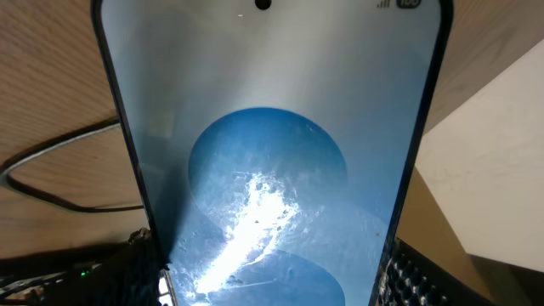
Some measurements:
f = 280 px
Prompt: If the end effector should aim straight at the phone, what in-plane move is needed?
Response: 1 millimeter right, then 56 millimeters up

